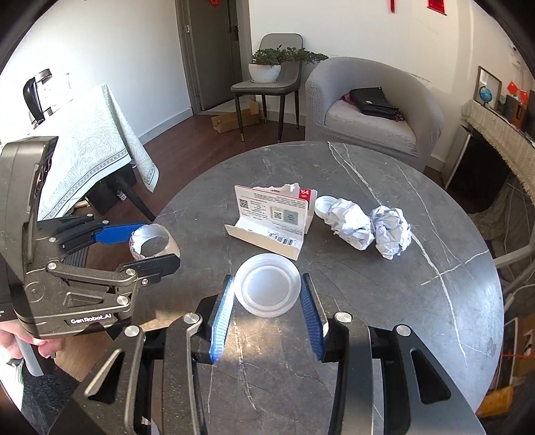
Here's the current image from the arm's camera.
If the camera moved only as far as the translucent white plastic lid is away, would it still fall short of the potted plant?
Yes
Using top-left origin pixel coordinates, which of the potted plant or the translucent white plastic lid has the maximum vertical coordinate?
The translucent white plastic lid
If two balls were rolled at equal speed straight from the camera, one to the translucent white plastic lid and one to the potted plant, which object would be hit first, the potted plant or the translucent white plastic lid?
The translucent white plastic lid
